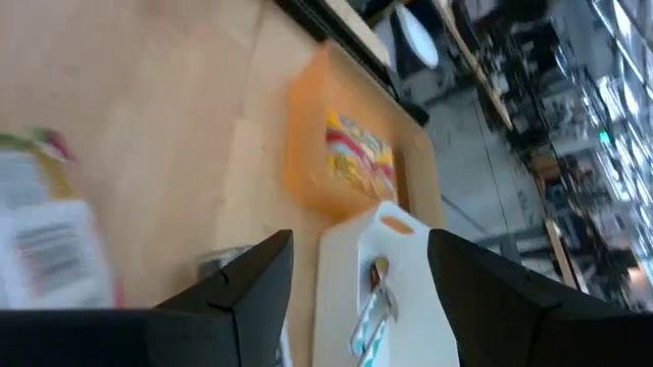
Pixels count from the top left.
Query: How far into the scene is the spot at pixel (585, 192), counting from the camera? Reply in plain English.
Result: The spot at pixel (585, 192) is at a depth of 463.1 cm.
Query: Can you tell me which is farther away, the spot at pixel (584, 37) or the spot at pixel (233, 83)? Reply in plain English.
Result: In this photo, of the spot at pixel (584, 37) and the spot at pixel (233, 83), the more distant one is the spot at pixel (584, 37).
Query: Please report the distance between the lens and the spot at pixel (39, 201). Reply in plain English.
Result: From the viewpoint of this photo, the spot at pixel (39, 201) is 15.5 cm away.
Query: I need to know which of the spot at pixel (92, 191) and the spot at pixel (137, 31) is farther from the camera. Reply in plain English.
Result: Between the spot at pixel (92, 191) and the spot at pixel (137, 31), the object deeper in the scene is the spot at pixel (137, 31).
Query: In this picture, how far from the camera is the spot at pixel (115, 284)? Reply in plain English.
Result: The range from the camera to the spot at pixel (115, 284) is 18.2 cm.
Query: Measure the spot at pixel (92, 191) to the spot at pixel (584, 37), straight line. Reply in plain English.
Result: The straight-line distance between the spot at pixel (92, 191) and the spot at pixel (584, 37) is 569.2 cm.
